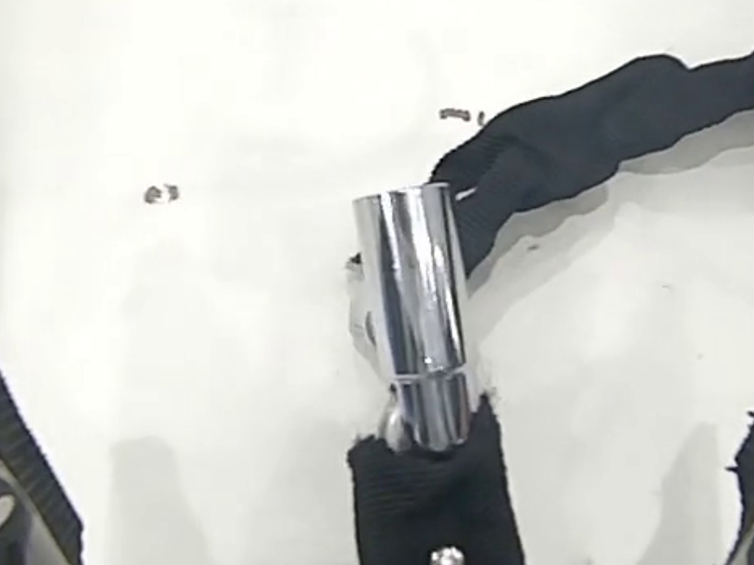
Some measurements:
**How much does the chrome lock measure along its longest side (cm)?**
About 4.7 cm

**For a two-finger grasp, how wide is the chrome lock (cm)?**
About 1.8 cm

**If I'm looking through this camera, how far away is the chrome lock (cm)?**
About 13.4 cm

